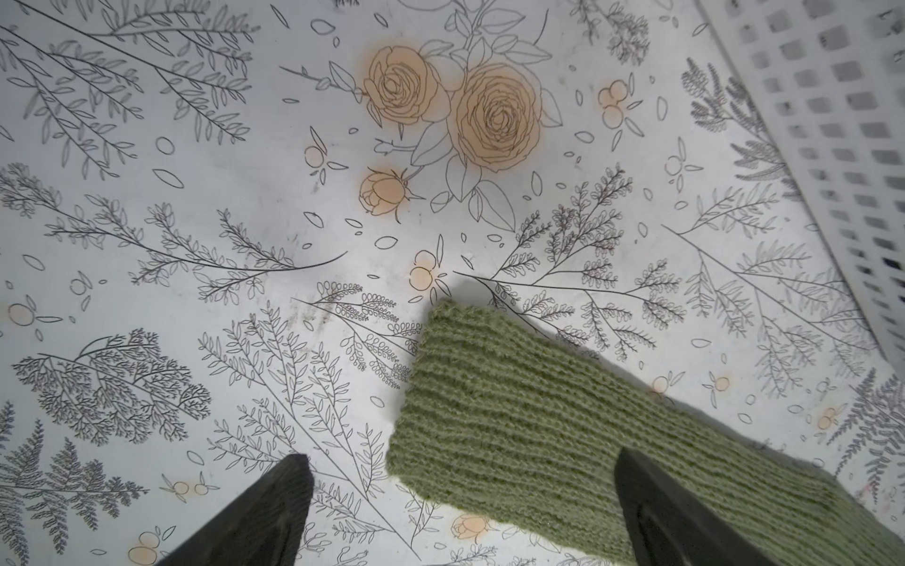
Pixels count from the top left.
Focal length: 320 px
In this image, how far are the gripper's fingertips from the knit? 0.071 metres
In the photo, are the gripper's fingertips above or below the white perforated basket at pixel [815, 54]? below
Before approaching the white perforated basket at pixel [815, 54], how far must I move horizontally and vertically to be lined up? right: 0.117 metres / up: 0.104 metres
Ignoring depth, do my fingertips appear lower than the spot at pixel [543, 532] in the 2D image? no
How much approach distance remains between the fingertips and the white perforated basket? 0.063 metres
